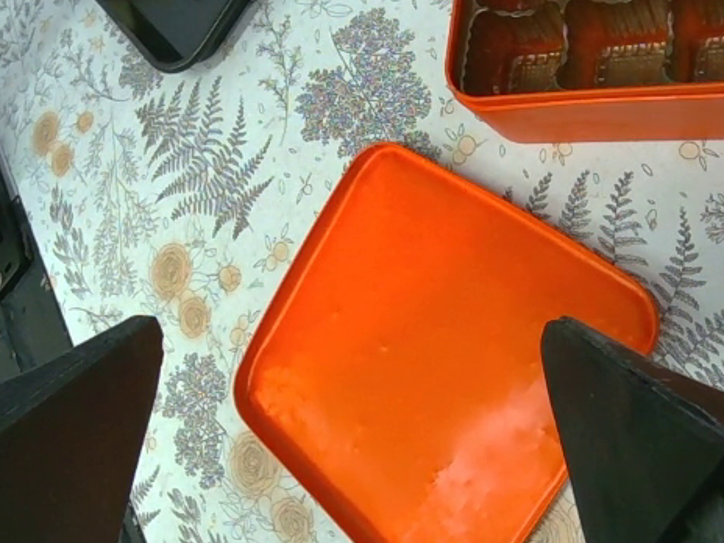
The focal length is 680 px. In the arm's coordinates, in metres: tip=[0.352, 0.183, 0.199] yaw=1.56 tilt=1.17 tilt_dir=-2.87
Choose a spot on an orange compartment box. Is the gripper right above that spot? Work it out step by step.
Orange compartment box: at (713, 105)
Where the gripper would land: (582, 364)
Error right in the image ≈ 0.068 m
Error up in the image ≈ 0.093 m
Image right, in the arm's axes = (cos(yaw), sin(yaw)) = (cos(1.56), sin(1.56)) = (0.011, 1.000)
Image up, in the arm's axes = (-sin(yaw), cos(yaw)) = (-1.000, 0.011)
Move = error right × image right + error up × image up = 0.068 × (0.011, 1.000) + 0.093 × (-1.000, 0.011) = (-0.092, 0.069) m
Target = tip + move = (0.352, 0.183) + (-0.092, 0.069) = (0.260, 0.252) m
Distance to move = √((-0.092)² + 0.069²) = 0.115 m
Lined up (within 0.02 m)? 0.115 ≥ 0.02, so no
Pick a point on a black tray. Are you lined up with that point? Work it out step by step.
Black tray: at (175, 22)
Where the gripper would land: (582, 364)
Error right in the image ≈ -0.280 m
Error up in the image ≈ 0.260 m
Image right, in the arm's axes = (cos(yaw), sin(yaw)) = (cos(1.56), sin(1.56)) = (0.011, 1.000)
Image up, in the arm's axes = (-sin(yaw), cos(yaw)) = (-1.000, 0.011)
Move = error right × image right + error up × image up = -0.280 × (0.011, 1.000) + 0.260 × (-1.000, 0.011) = (-0.263, -0.277) m
Target = tip + move = (0.352, 0.183) + (-0.263, -0.277) = (0.089, -0.094) m
Distance to move = √((-0.263)² + (-0.277)²) = 0.382 m
Lined up (within 0.02 m)? 0.382 ≥ 0.02, so no
